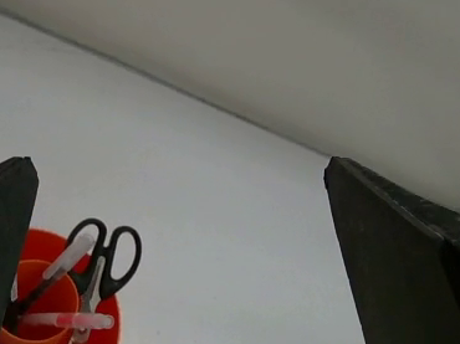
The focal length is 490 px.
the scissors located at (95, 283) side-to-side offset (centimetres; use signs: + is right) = -7.8
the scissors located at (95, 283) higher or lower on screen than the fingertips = lower
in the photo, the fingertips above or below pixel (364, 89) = below
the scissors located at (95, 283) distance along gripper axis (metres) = 0.057
